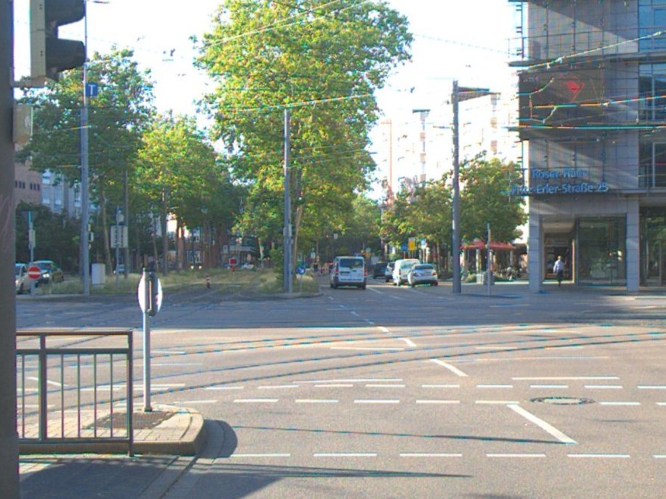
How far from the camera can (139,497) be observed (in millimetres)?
8228

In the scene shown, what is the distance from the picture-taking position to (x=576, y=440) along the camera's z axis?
10.9 meters

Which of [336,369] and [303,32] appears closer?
[336,369]

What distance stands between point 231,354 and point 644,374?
24.9 feet

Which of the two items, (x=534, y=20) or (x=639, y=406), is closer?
(x=639, y=406)

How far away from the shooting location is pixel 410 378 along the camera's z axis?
662 inches

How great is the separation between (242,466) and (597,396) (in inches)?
242

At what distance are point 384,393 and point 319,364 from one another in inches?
180

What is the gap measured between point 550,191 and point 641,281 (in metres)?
12.4

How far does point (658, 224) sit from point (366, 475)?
60.5m

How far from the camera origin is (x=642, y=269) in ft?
234

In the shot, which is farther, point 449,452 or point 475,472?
point 449,452

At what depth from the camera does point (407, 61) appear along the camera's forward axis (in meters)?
74.3

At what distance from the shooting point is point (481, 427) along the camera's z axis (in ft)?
38.3

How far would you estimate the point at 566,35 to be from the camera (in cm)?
6243

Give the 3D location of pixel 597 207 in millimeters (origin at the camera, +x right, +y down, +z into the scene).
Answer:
(13682, -2059, 62919)

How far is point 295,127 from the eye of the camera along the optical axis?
249 feet

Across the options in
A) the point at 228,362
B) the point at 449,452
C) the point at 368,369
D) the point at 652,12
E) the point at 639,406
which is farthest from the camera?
the point at 652,12

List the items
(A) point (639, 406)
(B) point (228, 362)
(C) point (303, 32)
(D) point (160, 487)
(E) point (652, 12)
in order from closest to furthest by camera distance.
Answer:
1. (D) point (160, 487)
2. (A) point (639, 406)
3. (B) point (228, 362)
4. (E) point (652, 12)
5. (C) point (303, 32)

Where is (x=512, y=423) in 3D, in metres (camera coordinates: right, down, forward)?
(1.78, 1.65, 12.09)

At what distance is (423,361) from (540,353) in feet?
8.03

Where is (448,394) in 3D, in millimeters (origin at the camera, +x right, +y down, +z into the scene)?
(1402, 1675, 14743)

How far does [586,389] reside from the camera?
1532 cm
